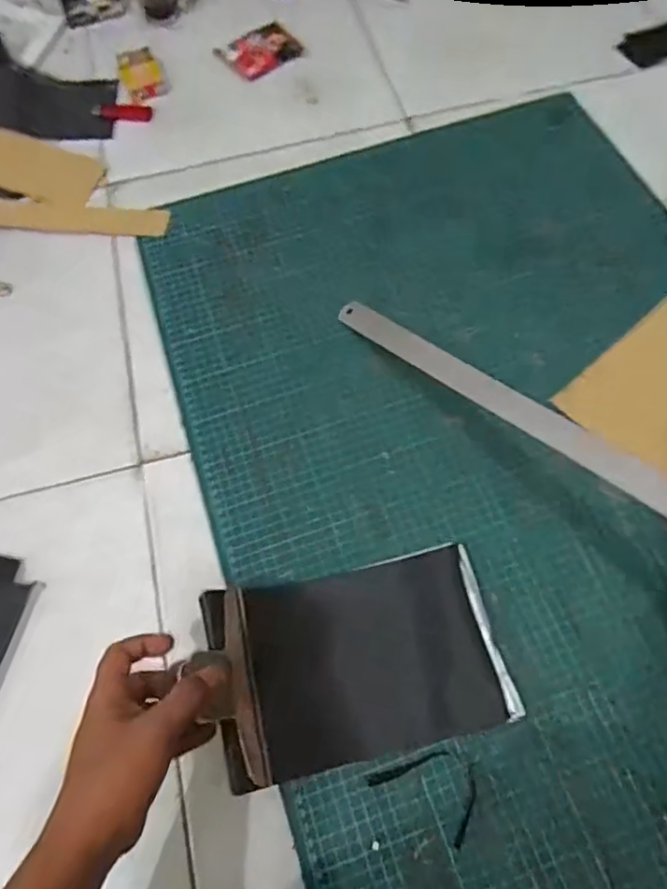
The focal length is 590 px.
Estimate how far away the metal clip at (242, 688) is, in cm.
43.3
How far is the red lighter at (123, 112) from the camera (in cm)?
81.1
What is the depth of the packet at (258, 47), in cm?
84.0
